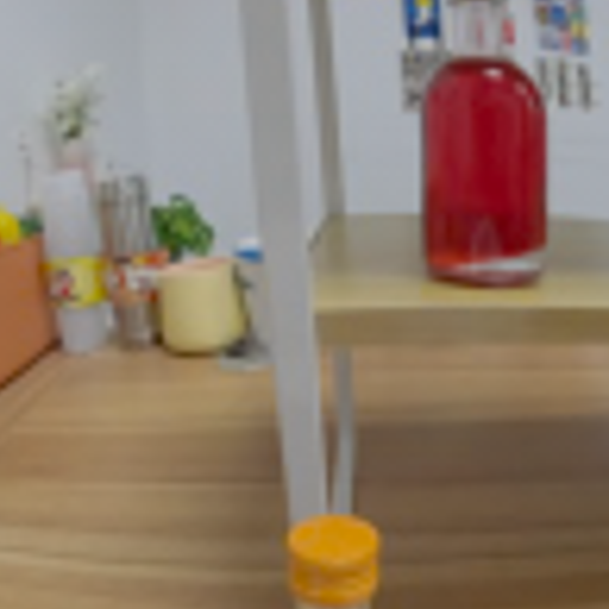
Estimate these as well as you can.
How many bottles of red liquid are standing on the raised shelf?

There is one bottle of red liquid on the shelf.

How much more depth does the wooden counter seen at [561, 530] have than the orange cap seen at [335, 555], in centimetres? Round it. Write numbers in words.

Eighteen centimetres.

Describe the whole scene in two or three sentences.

A wood-grain surface holds a small raised shelf with a pale frame, and a bottle of red liquid stands on the shelf. To the left, in the background, are clear bottles with colourful labels, a pale yellow container and some green leaves. An orange cap is visible at the bottom of the view, and a pale wall with some prints on it is behind everything.

Determine the distance from the red-filled bottle seen at [486, 160] to the wooden counter seen at [561, 530]. Give it in centimetres. Round it. Write numbers in words.

Twenty-three centimetres.

What's the spatial distance between the orange cap seen at [335, 555] and the shelf seen at [561, 285], in centimetres? Round it. Write numbers in words.

Eleven centimetres.

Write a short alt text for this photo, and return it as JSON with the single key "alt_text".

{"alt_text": "A bottle of red liquid on a small wooden shelf above a wood-grain surface, with clear bottles and a pale yellow container in the background."}

